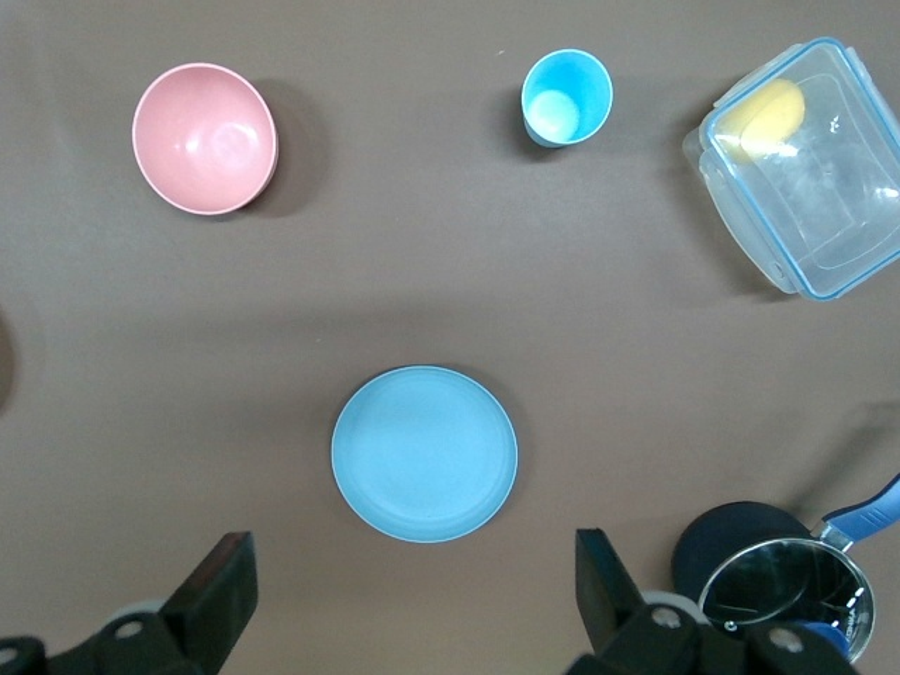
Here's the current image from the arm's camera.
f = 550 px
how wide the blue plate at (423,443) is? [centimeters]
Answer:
About 20 cm
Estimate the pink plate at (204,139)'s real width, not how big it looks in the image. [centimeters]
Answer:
About 13 cm
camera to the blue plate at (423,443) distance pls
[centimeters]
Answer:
About 60 cm
